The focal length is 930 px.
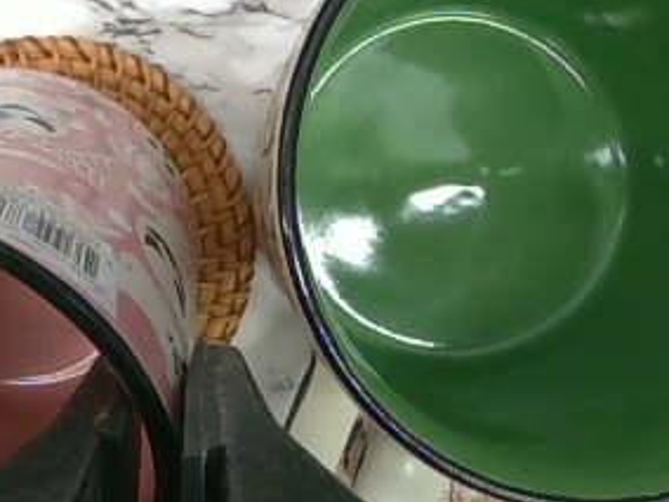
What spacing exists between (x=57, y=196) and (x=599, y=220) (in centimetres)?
16.2

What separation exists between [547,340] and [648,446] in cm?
7.9

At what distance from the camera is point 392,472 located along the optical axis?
15.9cm

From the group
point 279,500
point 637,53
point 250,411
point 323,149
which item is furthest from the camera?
point 323,149

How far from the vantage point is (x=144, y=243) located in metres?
0.142

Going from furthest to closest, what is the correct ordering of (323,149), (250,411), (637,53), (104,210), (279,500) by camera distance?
(323,149) > (637,53) > (104,210) > (250,411) > (279,500)

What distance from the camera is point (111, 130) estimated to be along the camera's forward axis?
0.188 meters

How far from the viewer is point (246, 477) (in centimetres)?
9.0

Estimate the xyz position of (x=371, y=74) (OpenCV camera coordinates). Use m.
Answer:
(0.009, -0.045, 0.240)

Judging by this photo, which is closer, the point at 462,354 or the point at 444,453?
the point at 444,453

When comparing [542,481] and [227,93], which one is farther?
[227,93]

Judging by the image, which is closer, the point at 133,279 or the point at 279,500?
the point at 279,500

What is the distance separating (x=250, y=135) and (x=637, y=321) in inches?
4.17

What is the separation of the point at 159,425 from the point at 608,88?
0.164 metres

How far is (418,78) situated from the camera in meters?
0.242

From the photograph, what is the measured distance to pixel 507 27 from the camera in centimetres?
23.9

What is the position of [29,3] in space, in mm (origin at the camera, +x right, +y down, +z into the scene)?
(-80, -65, 236)

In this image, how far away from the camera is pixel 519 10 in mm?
231

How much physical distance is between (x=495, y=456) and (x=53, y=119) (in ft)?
0.319

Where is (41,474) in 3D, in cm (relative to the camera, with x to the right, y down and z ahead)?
(-2.9, 2.2, 8.8)

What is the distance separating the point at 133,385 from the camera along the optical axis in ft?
0.371

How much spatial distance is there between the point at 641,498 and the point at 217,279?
0.129 m

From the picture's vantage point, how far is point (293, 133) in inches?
5.44
